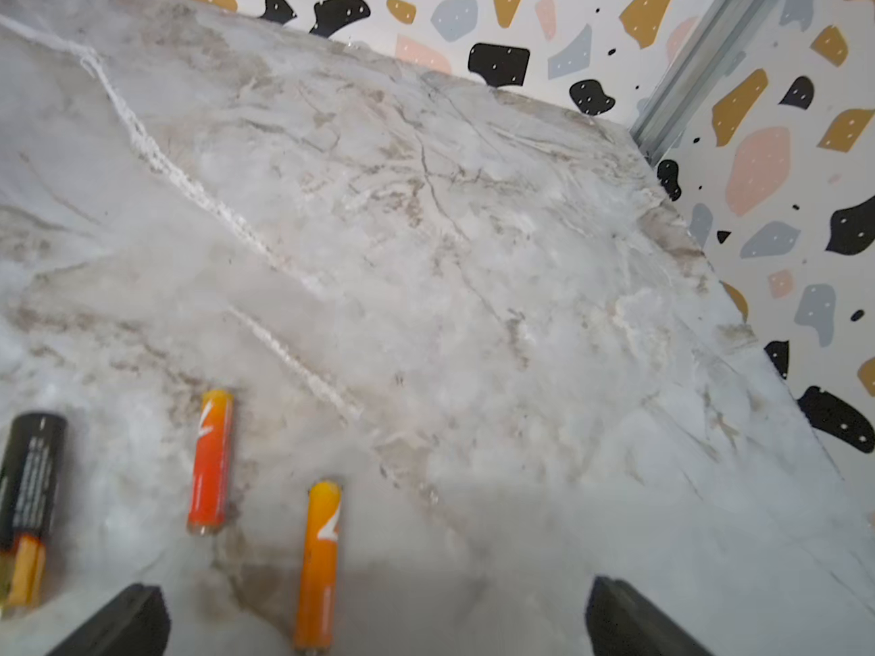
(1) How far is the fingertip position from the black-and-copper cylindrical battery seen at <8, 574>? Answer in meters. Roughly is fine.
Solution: 0.09
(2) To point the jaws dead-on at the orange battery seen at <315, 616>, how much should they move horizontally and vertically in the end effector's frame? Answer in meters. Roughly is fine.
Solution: left: 0.02, then down: 0.03
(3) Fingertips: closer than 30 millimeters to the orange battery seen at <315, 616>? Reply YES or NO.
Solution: NO
